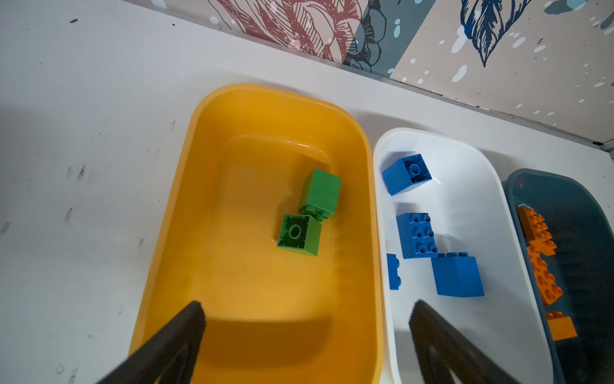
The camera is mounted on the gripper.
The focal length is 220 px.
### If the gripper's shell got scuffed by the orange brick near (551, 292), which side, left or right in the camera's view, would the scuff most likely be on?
right

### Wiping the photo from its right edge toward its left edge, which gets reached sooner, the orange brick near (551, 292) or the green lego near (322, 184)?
the orange brick

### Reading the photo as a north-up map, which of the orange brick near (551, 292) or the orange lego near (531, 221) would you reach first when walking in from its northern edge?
the orange lego

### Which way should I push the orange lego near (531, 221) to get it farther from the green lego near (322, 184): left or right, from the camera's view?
right

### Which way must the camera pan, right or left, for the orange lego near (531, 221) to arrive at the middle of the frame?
right

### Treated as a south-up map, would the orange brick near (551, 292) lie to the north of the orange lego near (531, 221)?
yes

